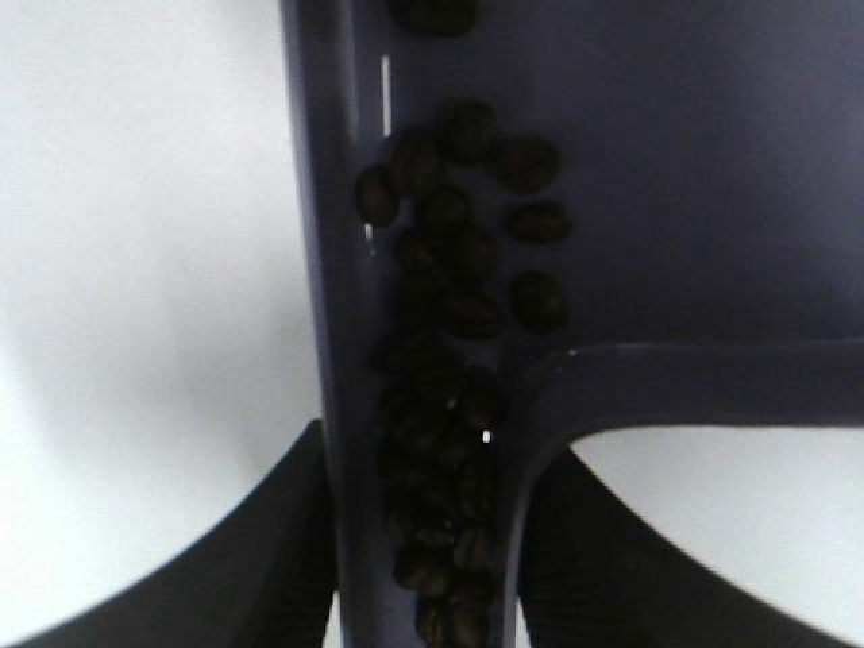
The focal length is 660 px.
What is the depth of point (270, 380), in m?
0.130
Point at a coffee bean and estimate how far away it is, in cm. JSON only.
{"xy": [537, 304], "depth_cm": 11.3}
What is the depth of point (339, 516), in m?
0.108
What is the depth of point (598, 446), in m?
0.133
